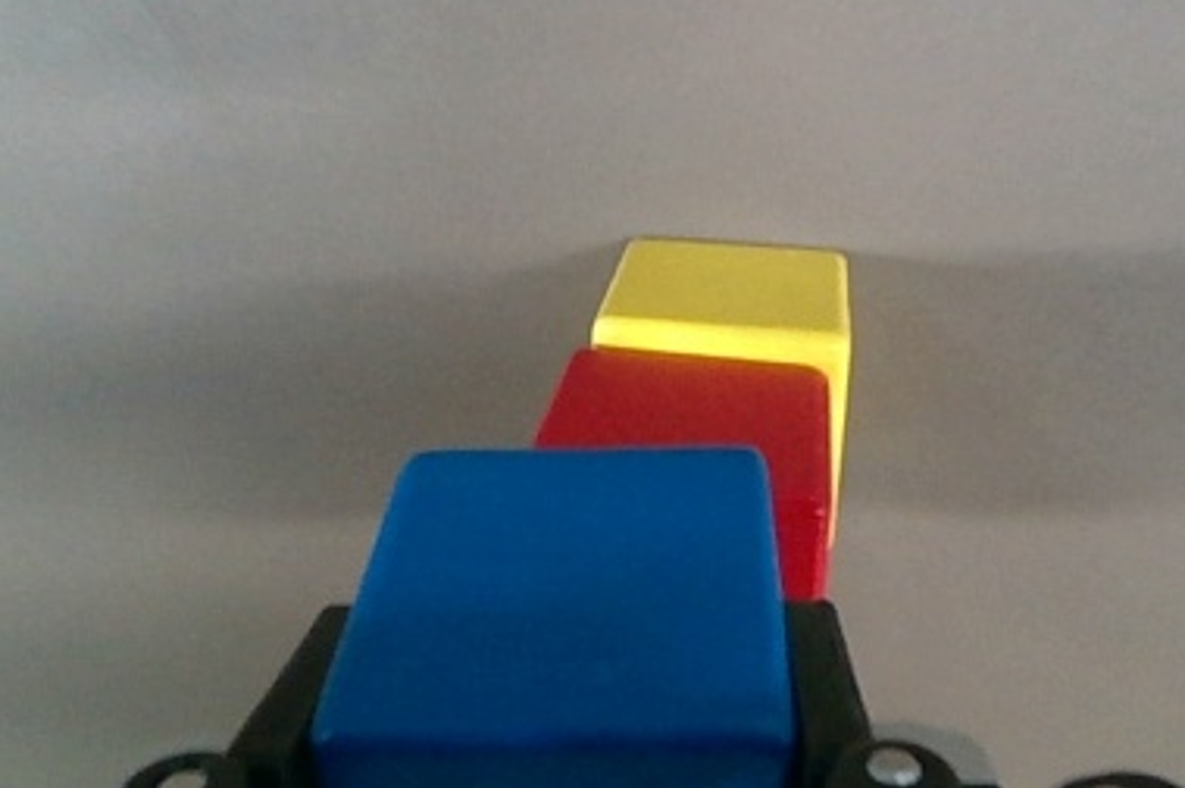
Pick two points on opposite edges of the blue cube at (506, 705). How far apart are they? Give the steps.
Physical span ≈ 4.8 cm
Endpoints: (320, 705), (792, 705)
Apparent span = 792 − 320 = 472 px
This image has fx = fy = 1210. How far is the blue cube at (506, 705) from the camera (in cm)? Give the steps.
Distance from the camera = focal length × physical span / apparent span = 1210 × 4.8 / 472 = 12.3 cm
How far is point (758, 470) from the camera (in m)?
0.16
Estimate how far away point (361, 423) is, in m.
0.30
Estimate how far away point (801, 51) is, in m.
0.26
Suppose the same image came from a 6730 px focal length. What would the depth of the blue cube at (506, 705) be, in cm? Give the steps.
Distance from the camera = focal length × physical span / apparent span = 6730 × 4.8 / 472 = 68.4 cm
